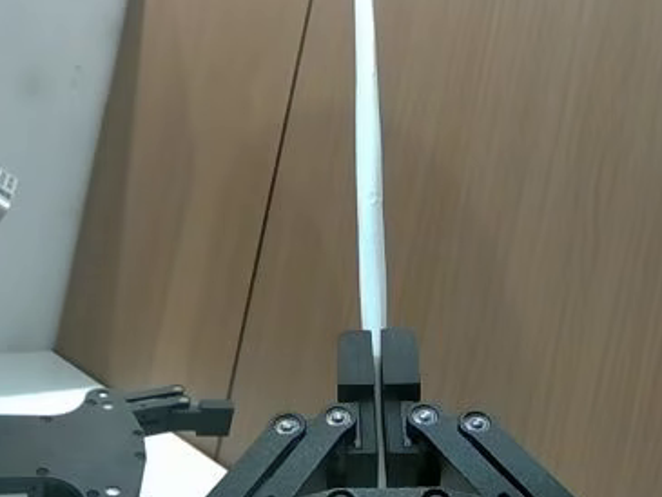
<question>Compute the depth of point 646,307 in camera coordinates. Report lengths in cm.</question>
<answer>Approx. 48.3cm.</answer>
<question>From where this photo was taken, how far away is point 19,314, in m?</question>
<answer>Approx. 0.914m.</answer>
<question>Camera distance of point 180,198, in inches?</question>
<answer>Approx. 32.3in.</answer>
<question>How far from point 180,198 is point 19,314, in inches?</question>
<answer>Approx. 11.1in.</answer>
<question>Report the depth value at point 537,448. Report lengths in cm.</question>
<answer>Approx. 53.0cm.</answer>
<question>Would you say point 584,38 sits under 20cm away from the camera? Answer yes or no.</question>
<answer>No.</answer>
